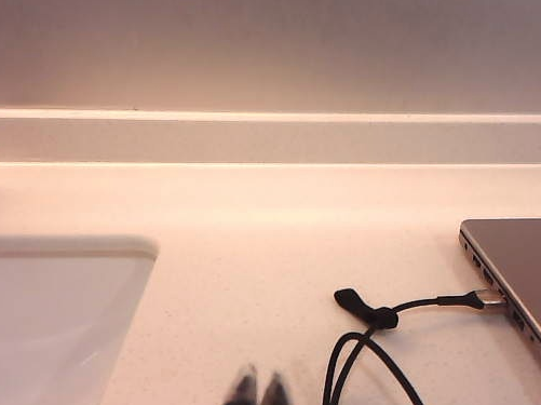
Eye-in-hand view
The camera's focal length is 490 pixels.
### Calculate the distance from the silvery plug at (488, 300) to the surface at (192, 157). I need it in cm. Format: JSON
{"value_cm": 33.6}

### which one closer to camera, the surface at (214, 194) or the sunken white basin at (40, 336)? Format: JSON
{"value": "sunken white basin at (40, 336)"}

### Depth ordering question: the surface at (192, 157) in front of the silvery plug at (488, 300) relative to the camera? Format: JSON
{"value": false}

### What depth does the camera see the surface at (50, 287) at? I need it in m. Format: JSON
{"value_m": 0.337}

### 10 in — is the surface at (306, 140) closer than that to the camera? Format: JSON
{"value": false}

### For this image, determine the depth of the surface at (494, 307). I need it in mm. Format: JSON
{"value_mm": 294}

